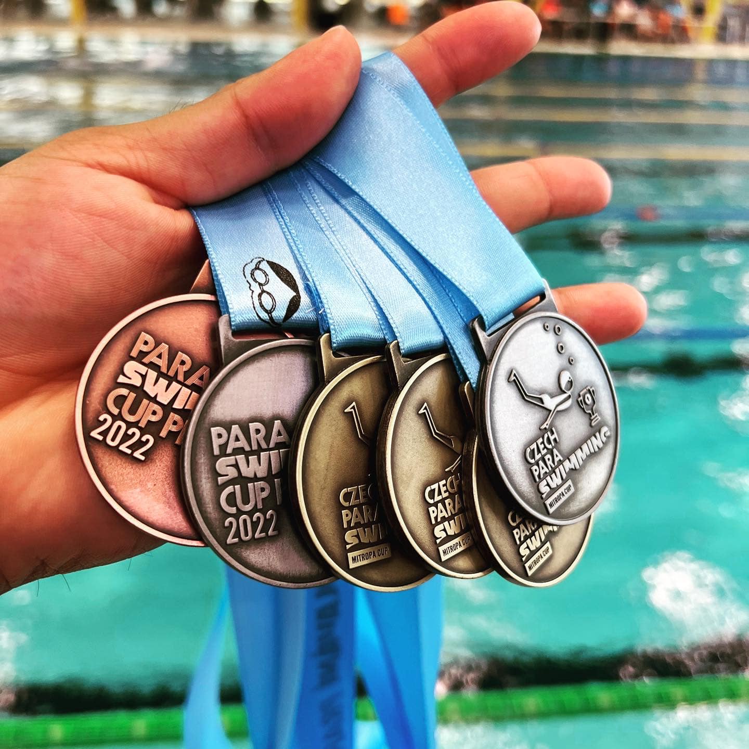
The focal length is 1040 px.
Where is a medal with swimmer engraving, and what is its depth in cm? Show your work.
Pixel: (252, 460)
Edge pixels: (224, 316), (256, 579)
Apparent size = √((256 - 224)² + (579 - 316)²) = 265 px
True size ≈ 5.8 cm
Depth = focal length · true size / apparent size = 1040 · 5.8 / 265 = 22.8 cm
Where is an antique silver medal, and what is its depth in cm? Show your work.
Pixel: (547, 415)
Edge pixels: (527, 311), (570, 522)
Apparent size = √((570 - 527)² + (522 - 311)²) = 215 px
True size ≈ 5.2 cm
Depth = focal length · true size / apparent size = 1040 · 5.2 / 215 = 25.2 cm
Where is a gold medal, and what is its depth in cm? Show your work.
Pixel: (348, 475)
Edge pixels: (328, 333), (366, 587)
Apparent size = √((366 - 328)² + (587 - 333)²) = 257 px
True size ≈ 5.7 cm
Depth = focal length · true size / apparent size = 1040 · 5.7 / 257 = 23.1 cm
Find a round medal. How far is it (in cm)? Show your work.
Pixel: (147, 410)
Edge pixels: (132, 522), (163, 300)
Apparent size = √((163 - 132)² + (522 - 300)²) = 224 px
True size ≈ 4.9 cm
Depth = focal length · true size / apparent size = 1040 · 4.9 / 224 = 22.8 cm
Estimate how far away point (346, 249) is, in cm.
26.1
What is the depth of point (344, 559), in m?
0.227
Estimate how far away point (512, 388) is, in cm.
24.8
